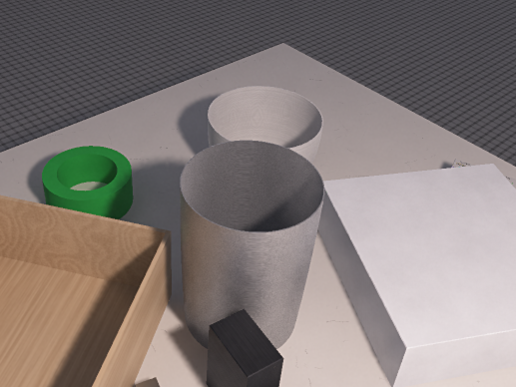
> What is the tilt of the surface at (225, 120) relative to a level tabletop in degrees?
82 degrees.
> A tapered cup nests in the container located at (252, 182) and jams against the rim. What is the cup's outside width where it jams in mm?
135 mm.
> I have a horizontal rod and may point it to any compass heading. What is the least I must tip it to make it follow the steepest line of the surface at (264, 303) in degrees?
88 degrees.
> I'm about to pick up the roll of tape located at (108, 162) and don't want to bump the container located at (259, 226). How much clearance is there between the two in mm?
146 mm.
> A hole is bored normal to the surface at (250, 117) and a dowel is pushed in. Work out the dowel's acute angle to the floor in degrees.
11 degrees.
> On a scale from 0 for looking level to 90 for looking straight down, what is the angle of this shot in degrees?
40 degrees.
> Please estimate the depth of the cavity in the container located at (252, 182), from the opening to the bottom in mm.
185 mm.
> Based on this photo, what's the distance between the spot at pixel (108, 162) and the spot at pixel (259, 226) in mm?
247 mm.
